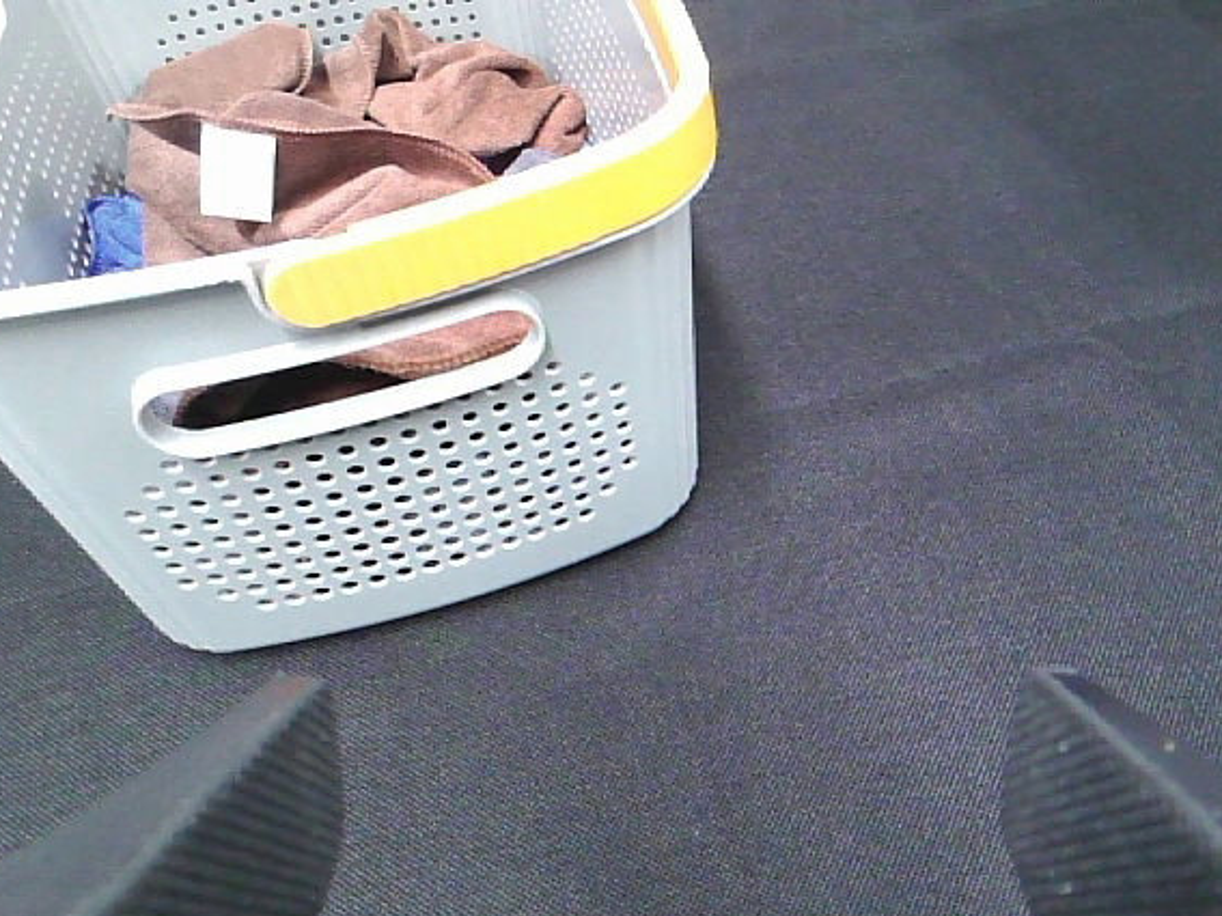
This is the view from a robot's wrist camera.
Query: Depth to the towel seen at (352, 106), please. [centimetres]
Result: 58.4 centimetres.
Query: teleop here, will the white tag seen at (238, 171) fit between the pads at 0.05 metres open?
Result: Yes.
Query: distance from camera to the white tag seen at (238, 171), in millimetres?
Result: 414 millimetres.
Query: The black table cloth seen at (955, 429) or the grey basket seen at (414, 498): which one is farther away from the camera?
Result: The black table cloth.
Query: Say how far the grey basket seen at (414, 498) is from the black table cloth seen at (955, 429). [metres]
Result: 0.241 metres.
